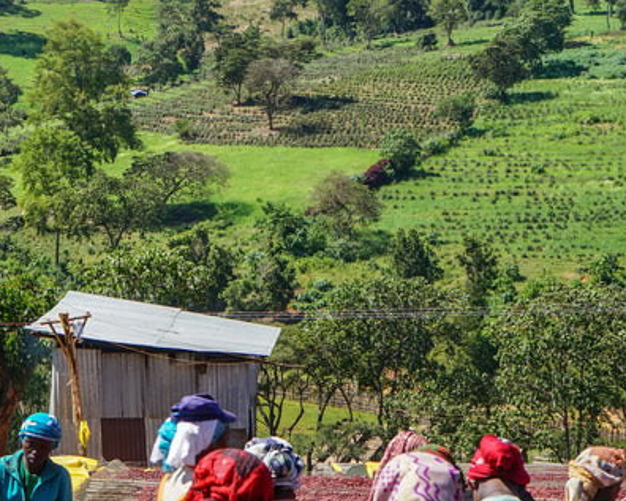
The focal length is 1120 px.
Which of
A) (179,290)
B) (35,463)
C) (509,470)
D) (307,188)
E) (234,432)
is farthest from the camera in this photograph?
(307,188)

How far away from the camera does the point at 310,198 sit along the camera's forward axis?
62.8 meters

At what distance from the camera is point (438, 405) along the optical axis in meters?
29.3

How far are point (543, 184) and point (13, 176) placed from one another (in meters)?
31.8

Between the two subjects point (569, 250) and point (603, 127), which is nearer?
point (569, 250)

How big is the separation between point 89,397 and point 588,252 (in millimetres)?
36251

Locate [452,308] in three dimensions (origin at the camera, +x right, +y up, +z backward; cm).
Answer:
(385, -161, -3079)

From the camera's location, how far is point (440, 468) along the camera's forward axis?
3512 mm

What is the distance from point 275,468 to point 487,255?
44070 mm

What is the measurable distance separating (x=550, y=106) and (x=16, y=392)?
5712cm

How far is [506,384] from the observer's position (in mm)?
27544

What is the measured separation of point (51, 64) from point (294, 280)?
94.8 ft

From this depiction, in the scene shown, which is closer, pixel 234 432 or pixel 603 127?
pixel 234 432

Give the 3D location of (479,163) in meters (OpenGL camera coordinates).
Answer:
(9.92, 5.17, -66.73)

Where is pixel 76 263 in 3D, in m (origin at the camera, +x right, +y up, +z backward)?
(-11.33, -0.62, -54.50)

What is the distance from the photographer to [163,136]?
77659 mm

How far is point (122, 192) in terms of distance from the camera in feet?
188

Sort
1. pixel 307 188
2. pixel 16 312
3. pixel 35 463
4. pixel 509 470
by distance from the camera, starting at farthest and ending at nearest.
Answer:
pixel 307 188 > pixel 16 312 > pixel 35 463 > pixel 509 470

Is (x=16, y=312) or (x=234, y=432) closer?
(x=234, y=432)

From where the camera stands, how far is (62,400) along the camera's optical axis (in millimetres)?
20429

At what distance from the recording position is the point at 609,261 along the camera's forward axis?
158 ft

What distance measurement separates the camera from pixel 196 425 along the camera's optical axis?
5.42 metres

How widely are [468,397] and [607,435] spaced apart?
175 inches
